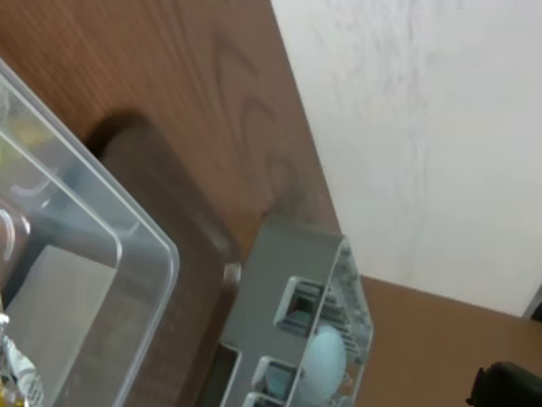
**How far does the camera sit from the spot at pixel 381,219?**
95.3 cm

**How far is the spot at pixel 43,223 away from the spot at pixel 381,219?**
72.9 cm

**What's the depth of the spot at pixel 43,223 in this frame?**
29.8 cm

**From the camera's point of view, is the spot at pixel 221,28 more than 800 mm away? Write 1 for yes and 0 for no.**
0

